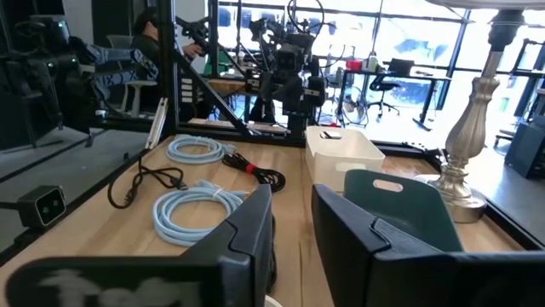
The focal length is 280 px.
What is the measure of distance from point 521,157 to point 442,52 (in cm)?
191.8

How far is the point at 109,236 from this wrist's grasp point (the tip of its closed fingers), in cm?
38.3

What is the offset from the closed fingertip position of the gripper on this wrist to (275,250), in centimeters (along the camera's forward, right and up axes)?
(28.3, -0.4, -12.1)

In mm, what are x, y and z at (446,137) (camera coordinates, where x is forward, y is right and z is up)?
(528, 338, 27)

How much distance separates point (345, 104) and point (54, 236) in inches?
158.00

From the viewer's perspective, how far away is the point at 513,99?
3807mm

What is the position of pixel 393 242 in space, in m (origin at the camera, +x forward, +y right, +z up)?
(0.064, 0.029, -0.021)

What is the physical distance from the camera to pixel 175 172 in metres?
0.59

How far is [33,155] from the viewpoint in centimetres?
247.1

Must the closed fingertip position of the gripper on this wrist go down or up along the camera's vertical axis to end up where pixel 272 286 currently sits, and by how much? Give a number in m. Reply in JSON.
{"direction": "down", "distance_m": 0.144}

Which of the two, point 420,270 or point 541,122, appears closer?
point 420,270

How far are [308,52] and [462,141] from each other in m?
0.36

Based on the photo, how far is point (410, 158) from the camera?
767 mm

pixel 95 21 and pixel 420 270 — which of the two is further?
pixel 95 21

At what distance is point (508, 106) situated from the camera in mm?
3855

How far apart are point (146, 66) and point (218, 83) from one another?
80.4 cm

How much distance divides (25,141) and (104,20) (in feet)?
5.07

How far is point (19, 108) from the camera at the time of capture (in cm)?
254.9

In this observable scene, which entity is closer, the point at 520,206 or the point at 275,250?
the point at 275,250

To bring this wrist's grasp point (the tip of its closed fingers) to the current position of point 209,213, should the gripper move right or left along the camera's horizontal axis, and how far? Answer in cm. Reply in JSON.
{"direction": "left", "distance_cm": 11.2}

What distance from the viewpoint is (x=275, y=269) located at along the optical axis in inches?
13.91

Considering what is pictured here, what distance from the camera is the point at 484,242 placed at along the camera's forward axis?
0.44 metres

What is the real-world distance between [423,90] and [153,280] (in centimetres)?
474.7

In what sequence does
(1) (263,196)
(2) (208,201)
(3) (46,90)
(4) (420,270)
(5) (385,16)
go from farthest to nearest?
1. (5) (385,16)
2. (3) (46,90)
3. (2) (208,201)
4. (1) (263,196)
5. (4) (420,270)

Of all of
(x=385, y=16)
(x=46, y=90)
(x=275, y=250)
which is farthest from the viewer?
(x=385, y=16)

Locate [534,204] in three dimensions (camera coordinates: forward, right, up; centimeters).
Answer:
(228.0, 219.5, -43.5)

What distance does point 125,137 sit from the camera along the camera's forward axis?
305.2 cm
